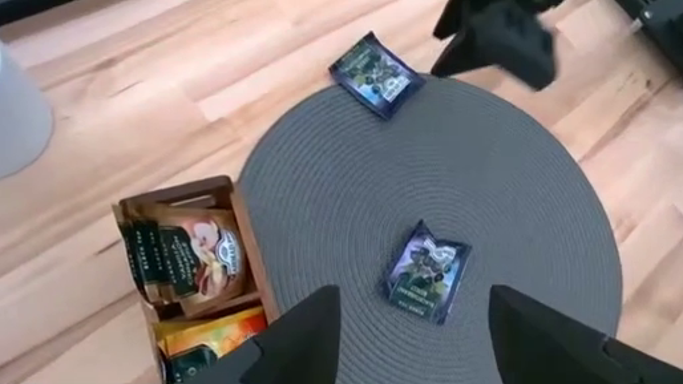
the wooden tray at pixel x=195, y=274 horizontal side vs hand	Left.
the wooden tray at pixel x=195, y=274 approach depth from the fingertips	14.7 centimeters.
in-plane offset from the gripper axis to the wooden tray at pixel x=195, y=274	12.5 centimeters to the left; 6.1 centimeters down.
